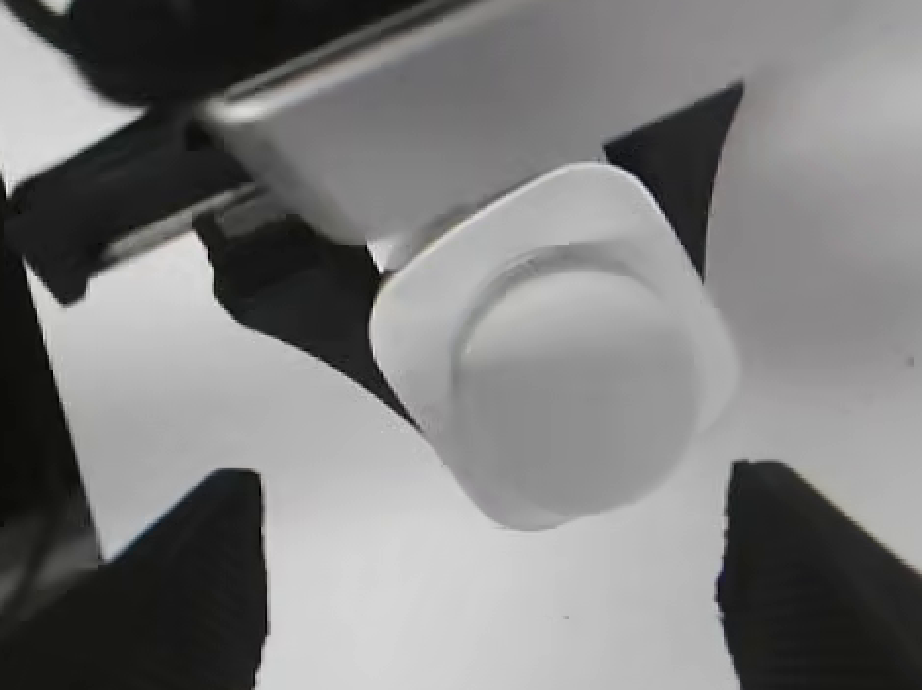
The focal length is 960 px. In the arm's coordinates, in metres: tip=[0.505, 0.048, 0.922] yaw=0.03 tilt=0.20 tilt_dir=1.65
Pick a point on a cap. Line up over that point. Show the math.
Cap: pixel (575, 383)
Spot straight below the gripper: (499, 447)
Error right in the picture ≈ 0.012 m
Error up in the picture ≈ 0.010 m
Picture right, in the arm's axes = (cos(yaw), sin(yaw)) = (cos(0.03), sin(0.03)) = (1.000, 0.030)
Picture up, in the arm's axes = (-sin(yaw), cos(yaw)) = (-0.030, 1.000)
Move = error right × picture right + error up × picture up = 0.012 × (1.000, 0.030) + 0.010 × (-0.030, 1.000) = (0.012, 0.010) m
New position = tip + move = (0.505, 0.048) + (0.012, 0.010) = (0.517, 0.058) m
Distance to move = √(0.012² + 0.010²) = 0.016 m
Lined up already (within 0.02 m)? 0.016 < 0.02, so yes
